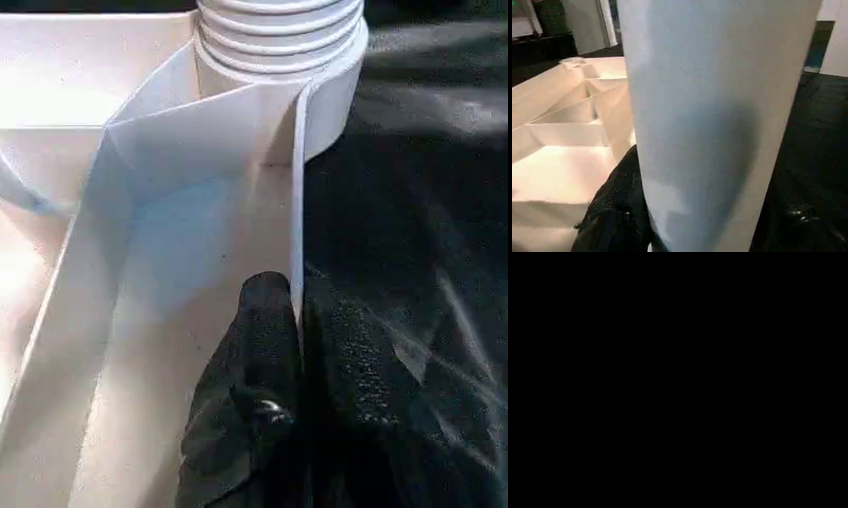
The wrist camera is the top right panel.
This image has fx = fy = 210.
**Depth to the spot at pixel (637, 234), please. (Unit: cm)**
7.2 cm

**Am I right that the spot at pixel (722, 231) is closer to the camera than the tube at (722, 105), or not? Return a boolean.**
false

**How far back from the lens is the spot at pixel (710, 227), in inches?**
2.6 in

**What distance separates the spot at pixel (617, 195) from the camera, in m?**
0.074 m

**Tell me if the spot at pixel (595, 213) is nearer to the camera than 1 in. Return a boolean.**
false

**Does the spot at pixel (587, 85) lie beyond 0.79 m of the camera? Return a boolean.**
false

